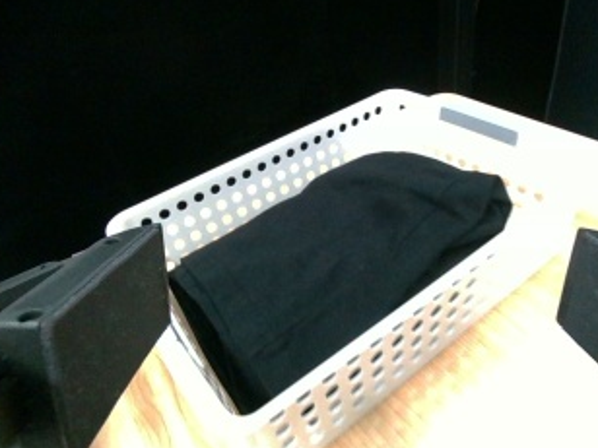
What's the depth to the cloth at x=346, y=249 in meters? around 0.295 m
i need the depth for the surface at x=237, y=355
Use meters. around 0.246 m
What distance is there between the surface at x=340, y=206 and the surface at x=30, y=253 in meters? around 1.041 m
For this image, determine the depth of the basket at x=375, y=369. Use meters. around 0.227 m
